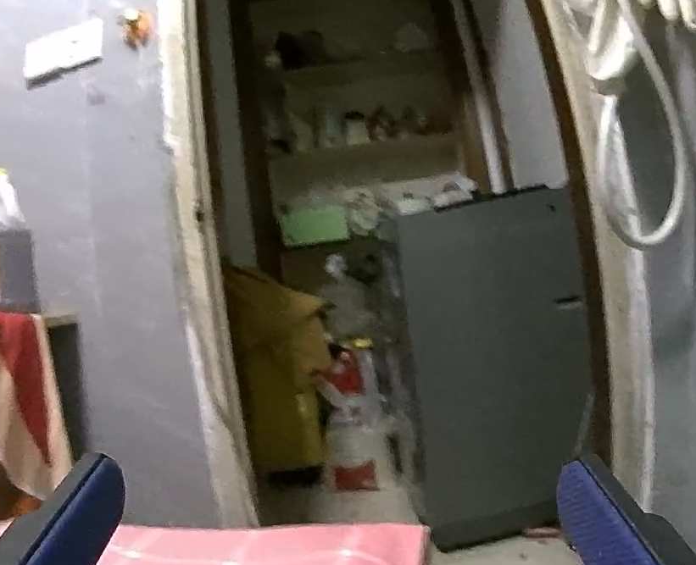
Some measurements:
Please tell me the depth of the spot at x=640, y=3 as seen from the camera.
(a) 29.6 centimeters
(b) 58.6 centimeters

b

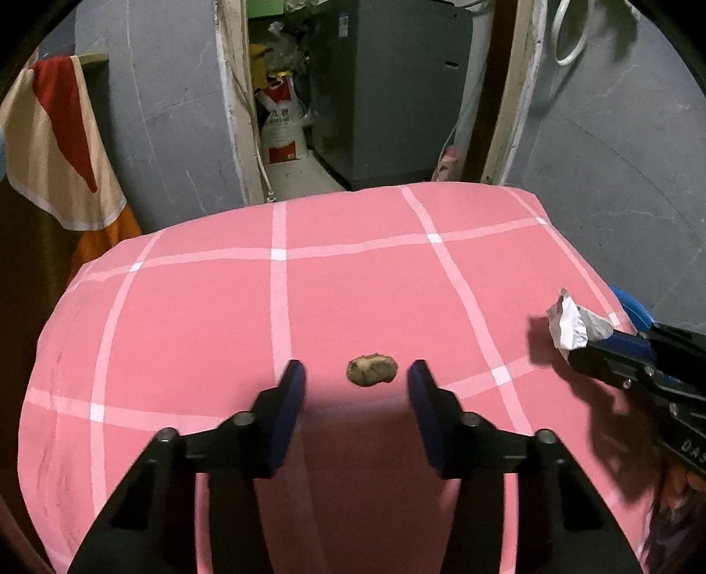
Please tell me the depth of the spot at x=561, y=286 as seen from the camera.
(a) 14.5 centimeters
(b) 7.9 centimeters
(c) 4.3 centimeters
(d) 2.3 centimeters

a

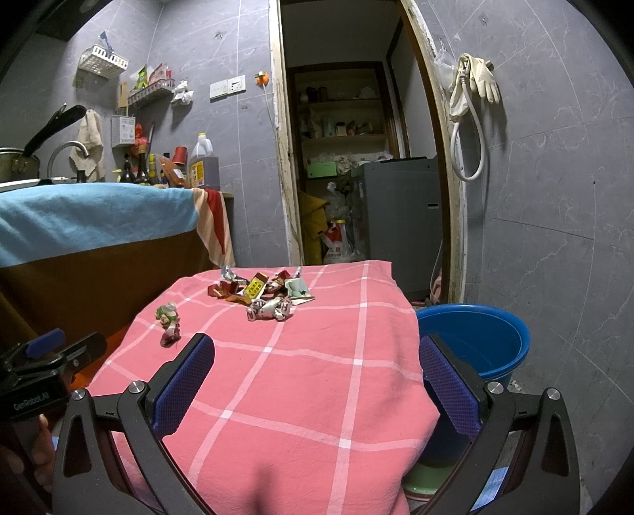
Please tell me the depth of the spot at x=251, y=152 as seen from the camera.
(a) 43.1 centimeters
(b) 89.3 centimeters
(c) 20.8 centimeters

b

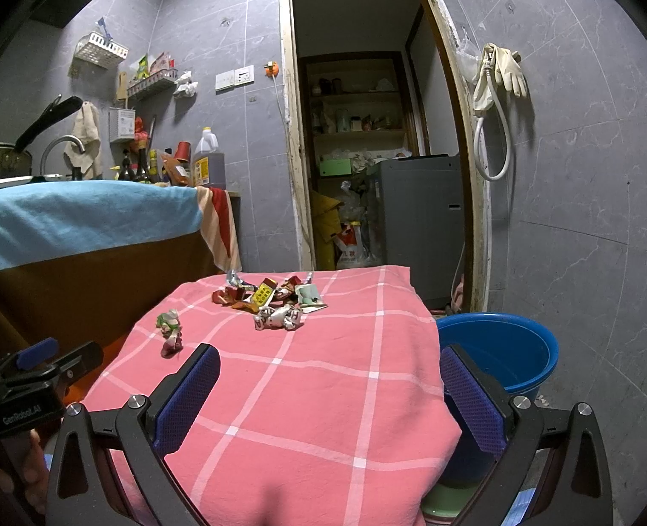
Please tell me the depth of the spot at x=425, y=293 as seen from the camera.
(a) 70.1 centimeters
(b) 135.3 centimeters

b

